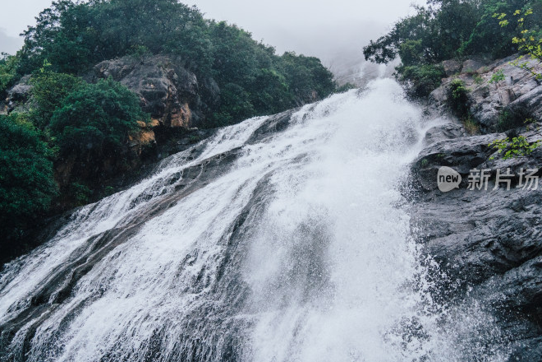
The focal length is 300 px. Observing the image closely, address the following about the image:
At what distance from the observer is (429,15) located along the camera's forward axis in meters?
21.9

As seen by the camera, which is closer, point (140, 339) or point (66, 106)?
point (140, 339)

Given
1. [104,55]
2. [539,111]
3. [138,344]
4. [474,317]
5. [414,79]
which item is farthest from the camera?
[104,55]

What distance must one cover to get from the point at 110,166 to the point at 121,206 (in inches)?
231

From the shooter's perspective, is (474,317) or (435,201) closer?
(474,317)

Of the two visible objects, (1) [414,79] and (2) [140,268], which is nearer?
(2) [140,268]

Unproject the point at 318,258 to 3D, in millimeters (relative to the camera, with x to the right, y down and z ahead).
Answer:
(1254, 2032, 7916)

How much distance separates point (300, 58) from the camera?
136 feet

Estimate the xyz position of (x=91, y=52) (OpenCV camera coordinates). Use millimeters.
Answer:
(-14674, -10581, 26019)

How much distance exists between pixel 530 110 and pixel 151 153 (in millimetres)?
19522

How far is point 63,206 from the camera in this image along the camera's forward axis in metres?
16.8

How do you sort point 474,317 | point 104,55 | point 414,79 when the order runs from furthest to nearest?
point 104,55 > point 414,79 > point 474,317

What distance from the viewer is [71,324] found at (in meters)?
8.12

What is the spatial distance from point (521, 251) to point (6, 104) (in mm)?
28437

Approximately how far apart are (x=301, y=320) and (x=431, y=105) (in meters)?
11.9

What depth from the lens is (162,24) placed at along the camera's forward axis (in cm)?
2680

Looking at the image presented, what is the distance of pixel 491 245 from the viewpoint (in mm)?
5983

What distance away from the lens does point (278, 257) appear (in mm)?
8252

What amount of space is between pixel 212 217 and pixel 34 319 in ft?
17.5

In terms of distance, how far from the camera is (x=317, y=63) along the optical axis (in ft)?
138

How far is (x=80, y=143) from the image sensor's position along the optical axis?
17.4 metres

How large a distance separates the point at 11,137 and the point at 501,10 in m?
25.9

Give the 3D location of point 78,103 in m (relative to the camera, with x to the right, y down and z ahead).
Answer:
(-10.09, -4.09, 16.73)
